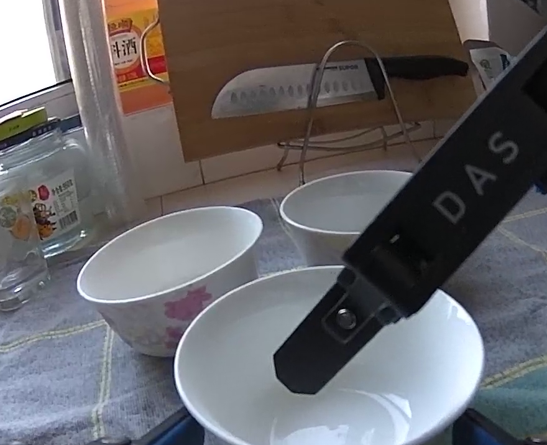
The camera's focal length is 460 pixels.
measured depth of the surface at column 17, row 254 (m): 0.367
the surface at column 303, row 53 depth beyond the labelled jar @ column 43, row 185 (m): 0.070
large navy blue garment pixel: Not found
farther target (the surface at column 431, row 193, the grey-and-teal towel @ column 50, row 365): grey-and-teal towel @ column 50, row 365
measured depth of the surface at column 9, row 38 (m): 0.608
